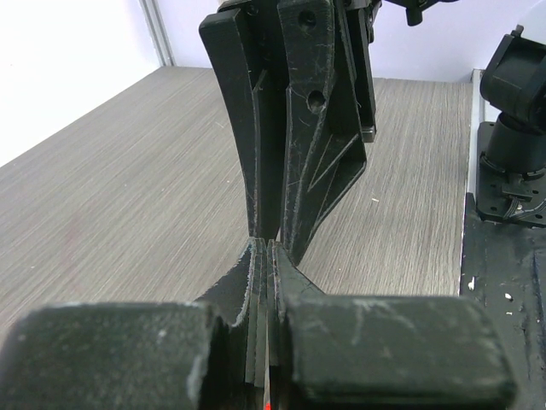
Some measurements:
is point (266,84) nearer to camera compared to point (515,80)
Yes.
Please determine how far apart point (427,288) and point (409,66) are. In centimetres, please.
Around 50.7 centimeters.
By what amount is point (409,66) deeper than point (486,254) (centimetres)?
Around 32.7 centimeters.
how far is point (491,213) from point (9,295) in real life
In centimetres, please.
Around 52.1 centimeters.
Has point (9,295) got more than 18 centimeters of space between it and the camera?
Yes.
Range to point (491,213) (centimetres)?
Around 35.3 centimeters.
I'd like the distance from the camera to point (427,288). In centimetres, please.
Around 30.5 centimeters.
